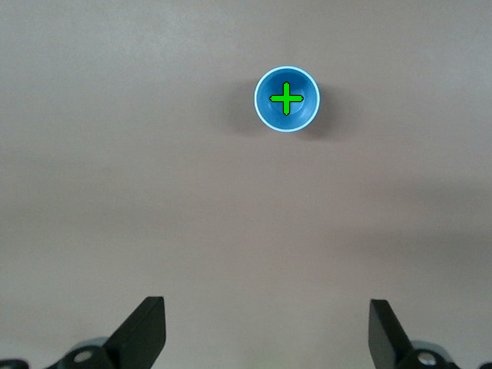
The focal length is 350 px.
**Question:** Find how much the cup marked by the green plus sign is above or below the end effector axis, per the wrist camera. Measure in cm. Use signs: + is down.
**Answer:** -13.6

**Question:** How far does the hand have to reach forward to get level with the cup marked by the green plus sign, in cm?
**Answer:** 38.1

